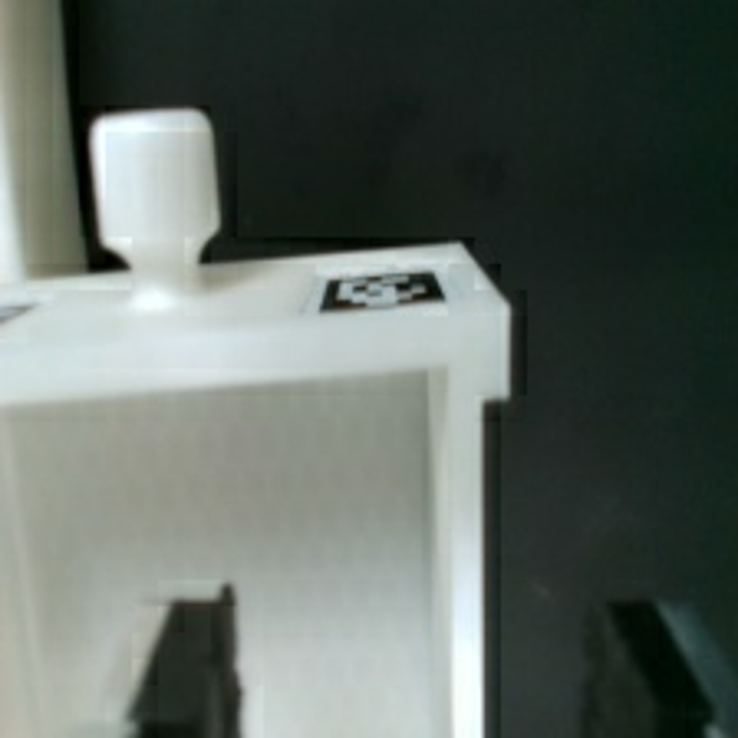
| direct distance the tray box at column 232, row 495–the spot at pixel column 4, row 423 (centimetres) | 5 |
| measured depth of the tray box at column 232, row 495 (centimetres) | 12 |
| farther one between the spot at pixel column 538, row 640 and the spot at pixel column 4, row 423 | spot at pixel column 538, row 640 |
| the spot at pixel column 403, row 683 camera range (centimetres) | 13 |
